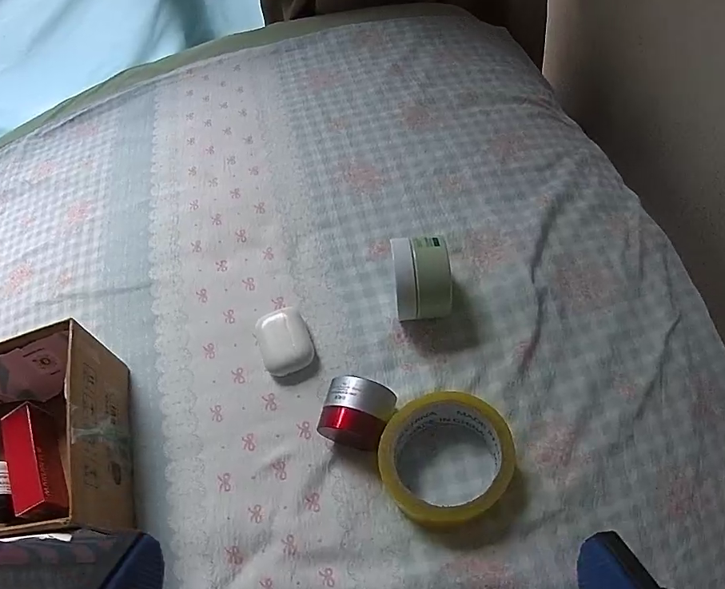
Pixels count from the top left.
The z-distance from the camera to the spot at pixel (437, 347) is 15.9 in.
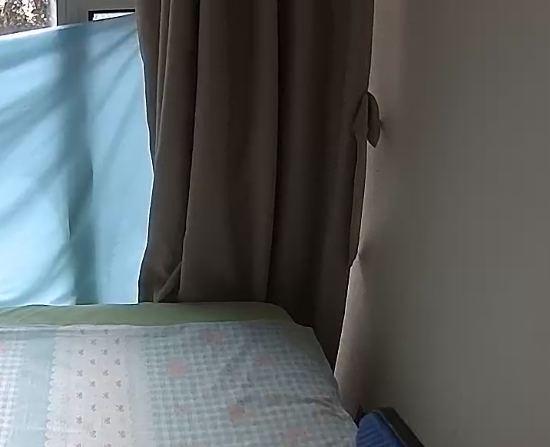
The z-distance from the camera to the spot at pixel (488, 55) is 25.8 in.
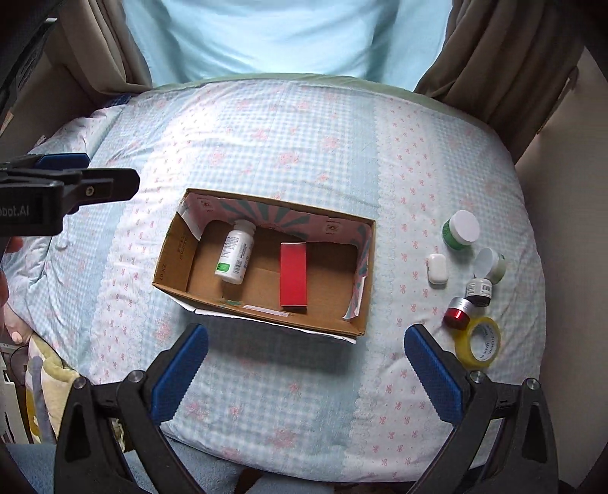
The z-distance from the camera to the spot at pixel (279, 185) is 17.9 in.
